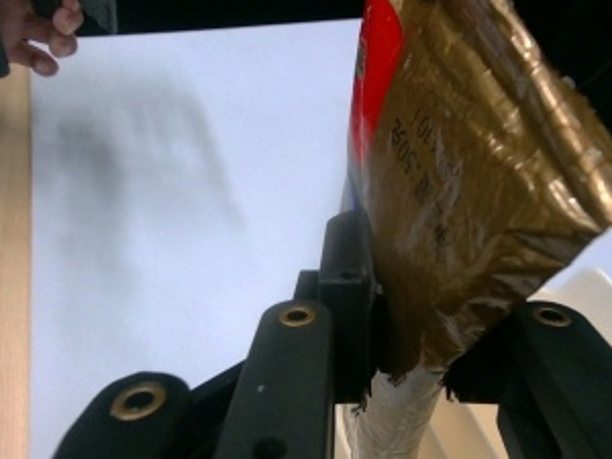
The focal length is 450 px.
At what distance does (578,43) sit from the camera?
127.3 centimetres

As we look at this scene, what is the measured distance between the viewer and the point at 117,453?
0.174ft

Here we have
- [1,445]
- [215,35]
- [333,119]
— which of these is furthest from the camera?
[215,35]

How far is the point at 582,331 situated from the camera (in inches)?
2.59

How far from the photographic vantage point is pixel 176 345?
1.039 ft

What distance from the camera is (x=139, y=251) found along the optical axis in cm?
37.1

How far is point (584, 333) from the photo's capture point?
6.5cm

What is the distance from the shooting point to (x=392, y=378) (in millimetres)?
88

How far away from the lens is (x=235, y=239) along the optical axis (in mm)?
383

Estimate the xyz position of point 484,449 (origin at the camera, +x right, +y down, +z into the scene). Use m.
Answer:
(0.094, 0.116, 0.223)

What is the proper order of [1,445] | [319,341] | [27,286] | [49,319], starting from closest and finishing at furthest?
[319,341]
[1,445]
[49,319]
[27,286]

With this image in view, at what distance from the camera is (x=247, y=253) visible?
373 millimetres

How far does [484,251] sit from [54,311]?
0.347m

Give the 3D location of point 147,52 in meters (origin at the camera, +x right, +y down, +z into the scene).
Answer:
(-0.198, -0.225, 0.582)

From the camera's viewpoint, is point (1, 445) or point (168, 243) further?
point (168, 243)

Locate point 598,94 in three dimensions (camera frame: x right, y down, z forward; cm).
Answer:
(95.5, -44.1, 134.5)

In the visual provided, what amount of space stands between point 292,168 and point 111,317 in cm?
21.1

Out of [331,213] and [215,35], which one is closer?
[331,213]

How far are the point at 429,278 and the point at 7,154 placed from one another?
1.688 feet

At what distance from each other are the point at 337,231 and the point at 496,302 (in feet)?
0.136

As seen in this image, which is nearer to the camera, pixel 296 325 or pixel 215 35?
pixel 296 325

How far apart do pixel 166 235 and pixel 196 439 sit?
335 mm
